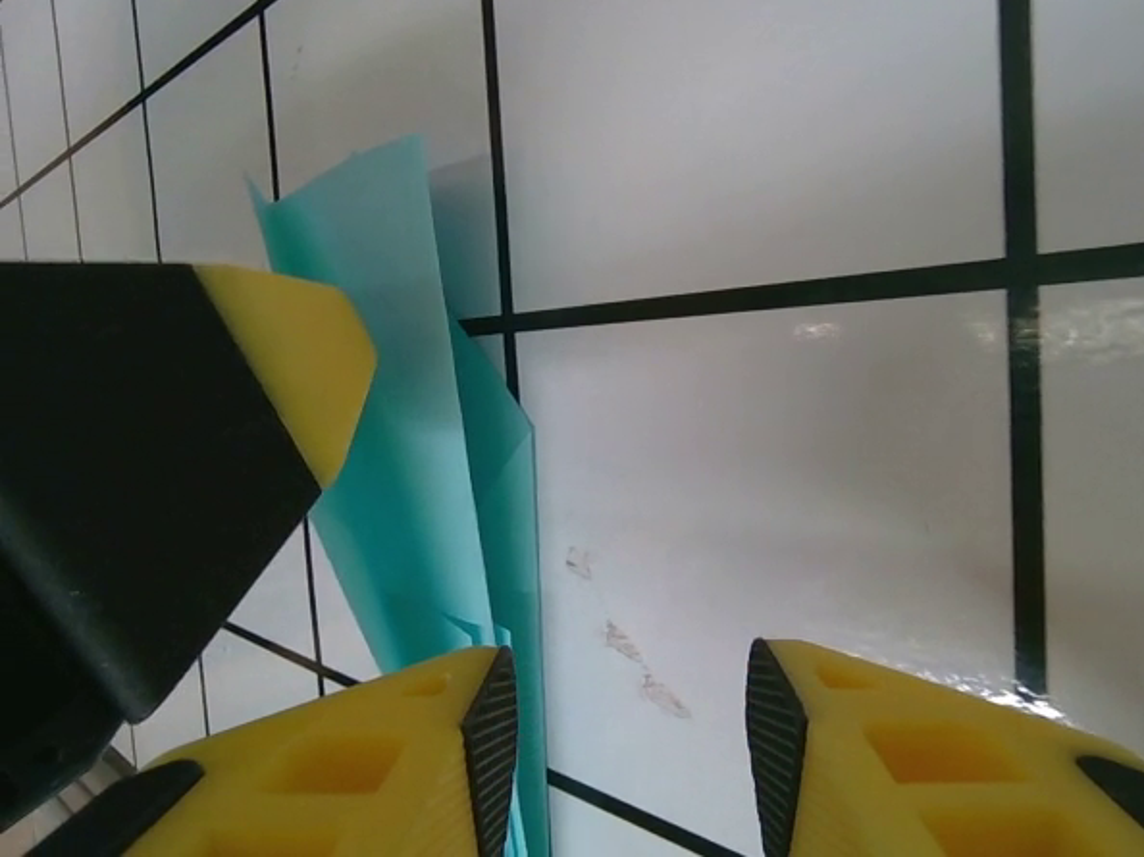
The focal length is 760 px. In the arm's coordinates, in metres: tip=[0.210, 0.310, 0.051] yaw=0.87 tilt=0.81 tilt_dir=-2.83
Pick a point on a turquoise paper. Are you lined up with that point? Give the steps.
Turquoise paper: pixel (426, 519)
Where the gripper would land if lowered vertically: (800, 598)
Gap right in the image ~ -0.080 m
Gap up in the image ~ 0.005 m
Image right, in the arm's axes = (cos(yaw), sin(yaw)) = (cos(0.87), sin(0.87)) = (0.645, 0.764)
Image up, in the arm's axes = (-sin(yaw), cos(yaw)) = (-0.764, 0.645)
Move = gap right * image right + gap up * image up = -0.080 * (0.645, 0.764) + 0.005 * (-0.764, 0.645) = (-0.055, -0.058) m
Goal = tip + move = (0.210, 0.310) + (-0.055, -0.058) = (0.155, 0.252) m
Length of the move = sqrt((-0.055)**2 + (-0.058)**2) = 0.080 m
Lined up (within 0.02 m)? 0.080 >= 0.02, so no
